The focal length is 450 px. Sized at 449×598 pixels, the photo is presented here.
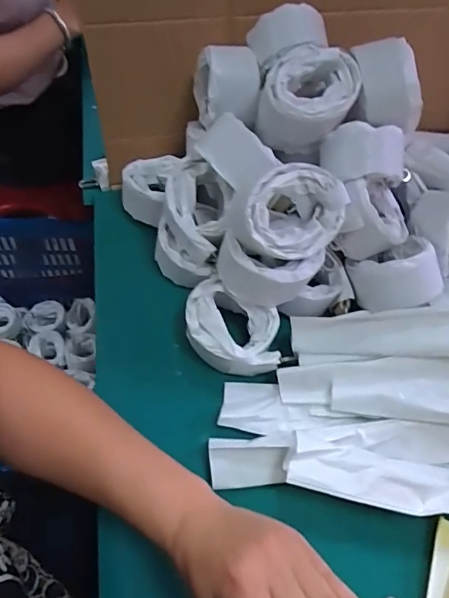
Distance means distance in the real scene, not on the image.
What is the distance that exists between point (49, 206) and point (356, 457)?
893 millimetres

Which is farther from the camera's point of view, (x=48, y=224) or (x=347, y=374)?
(x=48, y=224)

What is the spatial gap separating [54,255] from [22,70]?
0.486 meters

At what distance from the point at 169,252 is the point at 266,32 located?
25.6 centimetres

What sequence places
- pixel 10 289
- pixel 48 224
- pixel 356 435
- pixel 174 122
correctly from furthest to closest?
pixel 10 289 → pixel 48 224 → pixel 174 122 → pixel 356 435

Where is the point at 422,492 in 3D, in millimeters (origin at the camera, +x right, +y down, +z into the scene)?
(167, 162, 391)

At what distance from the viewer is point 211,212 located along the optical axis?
537 millimetres

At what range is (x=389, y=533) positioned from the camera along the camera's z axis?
41.5cm

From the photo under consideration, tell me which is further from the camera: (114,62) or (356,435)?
(114,62)

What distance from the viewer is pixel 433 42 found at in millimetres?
633

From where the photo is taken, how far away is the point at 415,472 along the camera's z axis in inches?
15.95

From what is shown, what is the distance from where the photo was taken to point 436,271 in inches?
18.27

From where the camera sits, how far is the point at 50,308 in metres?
1.231

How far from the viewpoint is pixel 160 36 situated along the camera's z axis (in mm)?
463

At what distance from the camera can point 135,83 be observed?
0.529 meters

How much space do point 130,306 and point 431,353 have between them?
0.371 meters

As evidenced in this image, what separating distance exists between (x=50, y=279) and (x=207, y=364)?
900 mm

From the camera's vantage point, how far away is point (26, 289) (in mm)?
1232

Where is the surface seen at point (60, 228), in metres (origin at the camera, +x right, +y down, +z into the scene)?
(-0.373, -0.162, 1.025)

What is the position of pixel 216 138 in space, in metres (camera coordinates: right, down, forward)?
(-0.008, -0.168, 0.465)

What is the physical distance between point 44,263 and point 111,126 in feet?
2.044

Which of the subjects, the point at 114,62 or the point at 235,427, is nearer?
the point at 235,427

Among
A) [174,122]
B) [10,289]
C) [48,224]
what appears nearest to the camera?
[174,122]
